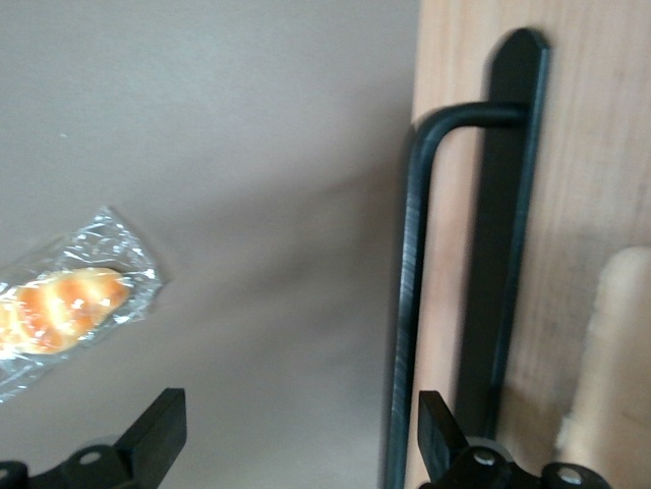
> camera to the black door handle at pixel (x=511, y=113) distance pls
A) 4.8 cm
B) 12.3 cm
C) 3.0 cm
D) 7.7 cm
B
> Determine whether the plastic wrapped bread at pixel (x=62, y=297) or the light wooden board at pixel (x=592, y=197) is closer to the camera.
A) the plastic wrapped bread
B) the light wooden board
B
